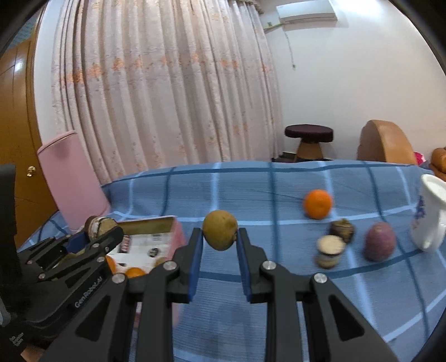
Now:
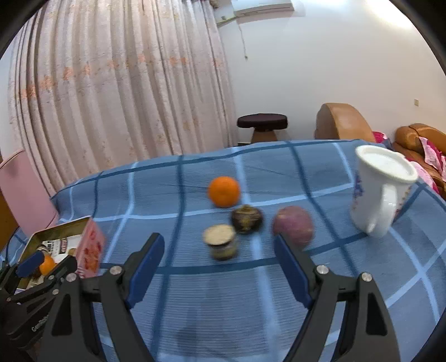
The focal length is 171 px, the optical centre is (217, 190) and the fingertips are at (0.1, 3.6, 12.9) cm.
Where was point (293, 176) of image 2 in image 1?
[369, 195]
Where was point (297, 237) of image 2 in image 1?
[386, 249]
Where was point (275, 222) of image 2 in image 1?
[371, 235]
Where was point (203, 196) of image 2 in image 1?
[294, 206]
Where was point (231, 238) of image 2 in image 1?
[343, 249]
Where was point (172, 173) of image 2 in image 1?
[264, 179]
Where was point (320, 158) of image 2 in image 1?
[388, 180]
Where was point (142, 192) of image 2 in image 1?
[228, 196]
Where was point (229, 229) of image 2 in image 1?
[338, 240]
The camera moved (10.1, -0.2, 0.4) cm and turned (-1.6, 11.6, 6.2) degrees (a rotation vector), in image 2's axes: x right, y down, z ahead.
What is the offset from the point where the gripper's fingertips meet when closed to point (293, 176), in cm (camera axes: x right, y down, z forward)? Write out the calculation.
Same point in image 1: (369, 195)
Lens distortion: too large to triangulate
Estimated depth ≈ 26.8 cm
Right of the camera ≈ 12.8 cm
Down from the camera ≈ -2.4 cm
From the fingertips = (right, down, depth) − fingertips = (12.8, -2.4, 26.8) − (0.1, 3.6, 12.9) = (12.7, -6.0, 13.9) cm
Between the fingers? no
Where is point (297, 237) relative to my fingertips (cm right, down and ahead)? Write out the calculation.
Same point in image 1: (386, 249)
Lens distortion: too large to triangulate
Estimated depth ≈ 15.1 cm
Right of the camera ≈ 7.8 cm
Down from the camera ≈ 4.6 cm
From the fingertips = (right, down, depth) − fingertips = (7.8, 4.6, 15.1) − (0.1, 3.6, 12.9) = (7.7, 1.0, 2.2) cm
Between the fingers? no
